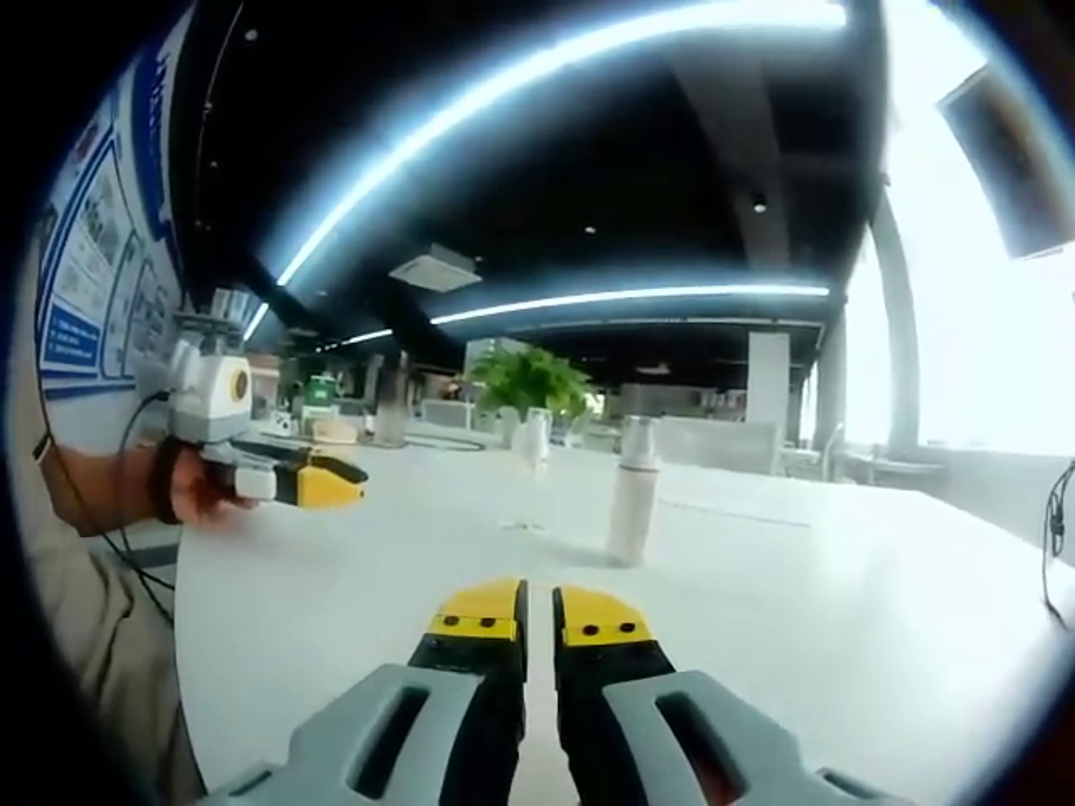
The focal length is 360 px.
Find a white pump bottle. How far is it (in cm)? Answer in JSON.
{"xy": [632, 491], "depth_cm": 27.2}
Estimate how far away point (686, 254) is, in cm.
312.3
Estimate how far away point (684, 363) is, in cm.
527.5
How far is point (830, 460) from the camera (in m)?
1.96
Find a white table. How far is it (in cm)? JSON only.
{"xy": [807, 638], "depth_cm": 13.5}
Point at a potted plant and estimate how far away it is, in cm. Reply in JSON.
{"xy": [529, 378], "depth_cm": 97.3}
